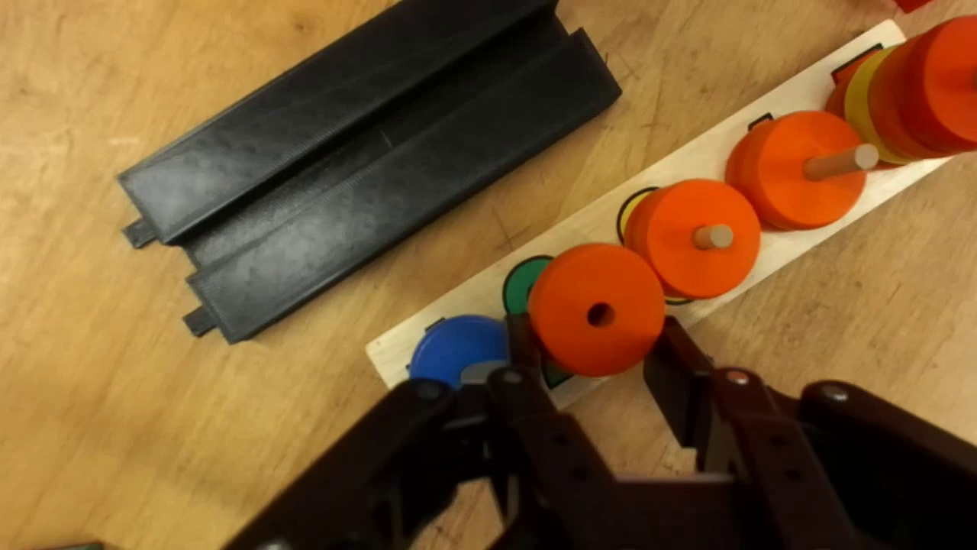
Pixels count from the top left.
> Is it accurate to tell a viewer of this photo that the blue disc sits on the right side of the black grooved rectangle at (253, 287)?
yes
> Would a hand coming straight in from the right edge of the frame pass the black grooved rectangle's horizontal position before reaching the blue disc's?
no
